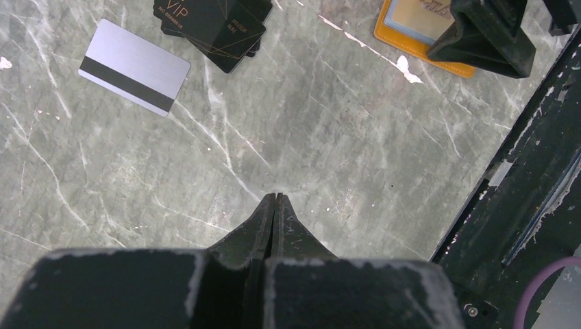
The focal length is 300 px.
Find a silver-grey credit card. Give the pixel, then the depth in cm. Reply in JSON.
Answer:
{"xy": [133, 66], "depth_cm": 26.2}

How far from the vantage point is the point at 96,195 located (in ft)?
0.893

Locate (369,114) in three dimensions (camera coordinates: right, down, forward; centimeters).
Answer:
(7.6, -4.9, 28.0)

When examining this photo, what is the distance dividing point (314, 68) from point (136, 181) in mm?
195

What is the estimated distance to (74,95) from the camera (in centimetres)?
26.2

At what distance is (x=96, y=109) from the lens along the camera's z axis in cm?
26.4

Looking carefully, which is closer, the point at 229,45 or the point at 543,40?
the point at 229,45

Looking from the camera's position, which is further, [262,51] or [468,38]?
[262,51]

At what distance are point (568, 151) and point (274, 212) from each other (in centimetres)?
33.8

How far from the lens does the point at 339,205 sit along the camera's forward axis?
0.287m

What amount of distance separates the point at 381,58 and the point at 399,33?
1.00 inches

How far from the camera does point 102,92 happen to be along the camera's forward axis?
0.263 meters

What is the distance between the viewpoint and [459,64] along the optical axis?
0.901 feet

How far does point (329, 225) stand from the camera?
0.948ft

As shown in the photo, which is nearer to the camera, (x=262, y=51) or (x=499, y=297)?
(x=262, y=51)

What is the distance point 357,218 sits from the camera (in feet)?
0.951

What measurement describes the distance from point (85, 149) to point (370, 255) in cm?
28.7

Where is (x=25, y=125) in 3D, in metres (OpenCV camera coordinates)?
(-0.237, -0.037, 0.262)
